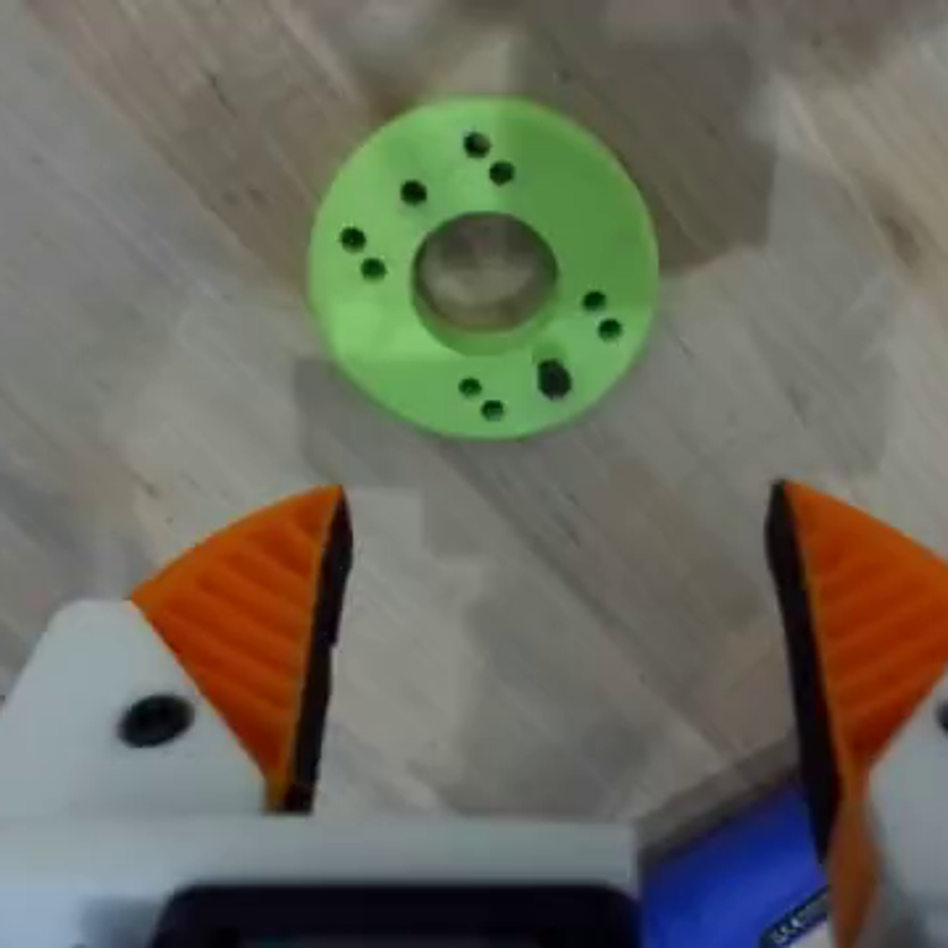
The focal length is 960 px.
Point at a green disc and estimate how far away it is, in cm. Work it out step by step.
Location: (475, 156)
Edges: (309, 267), (657, 267)
Apparent size = 657 - 309 = 348 px
True size ≈ 8.7 cm
Depth = focal length * true size / apparent size = 960 * 8.7 / 348 = 24.0 cm
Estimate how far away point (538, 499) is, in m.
0.294
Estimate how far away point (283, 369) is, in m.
0.271
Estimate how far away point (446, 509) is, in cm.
29.5
